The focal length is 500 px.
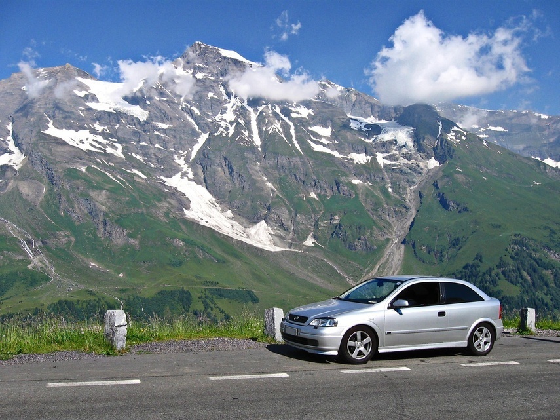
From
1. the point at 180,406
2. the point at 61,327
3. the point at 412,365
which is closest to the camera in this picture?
the point at 180,406

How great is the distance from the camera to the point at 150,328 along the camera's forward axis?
16.8m

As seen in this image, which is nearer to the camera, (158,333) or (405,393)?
(405,393)

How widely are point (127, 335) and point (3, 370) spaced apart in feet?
13.7

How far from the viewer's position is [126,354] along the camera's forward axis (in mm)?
13867

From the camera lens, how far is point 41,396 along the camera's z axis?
946 centimetres

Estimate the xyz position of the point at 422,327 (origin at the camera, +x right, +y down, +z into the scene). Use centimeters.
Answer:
(379, 311, 1329)

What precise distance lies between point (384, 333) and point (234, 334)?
20.4 ft

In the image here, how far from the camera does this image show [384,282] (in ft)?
47.2

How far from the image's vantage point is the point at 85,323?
16922mm

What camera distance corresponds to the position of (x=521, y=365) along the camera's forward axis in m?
12.9

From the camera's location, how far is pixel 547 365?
42.2 feet

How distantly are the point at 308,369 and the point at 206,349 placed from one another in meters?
3.91

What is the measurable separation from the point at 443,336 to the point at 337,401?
5.30 metres

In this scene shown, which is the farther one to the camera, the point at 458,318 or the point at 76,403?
the point at 458,318

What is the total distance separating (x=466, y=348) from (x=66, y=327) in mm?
12097

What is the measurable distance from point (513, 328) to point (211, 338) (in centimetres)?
1255

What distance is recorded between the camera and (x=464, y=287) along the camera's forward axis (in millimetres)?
14406

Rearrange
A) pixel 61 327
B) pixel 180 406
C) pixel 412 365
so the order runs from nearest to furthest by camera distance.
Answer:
1. pixel 180 406
2. pixel 412 365
3. pixel 61 327

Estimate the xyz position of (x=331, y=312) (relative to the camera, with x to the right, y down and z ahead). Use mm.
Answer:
(1341, 2648, 12969)

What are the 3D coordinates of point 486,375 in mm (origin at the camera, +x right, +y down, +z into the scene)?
(4847, 3865, 11719)

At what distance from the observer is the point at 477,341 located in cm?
1407

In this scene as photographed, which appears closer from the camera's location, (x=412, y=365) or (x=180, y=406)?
(x=180, y=406)
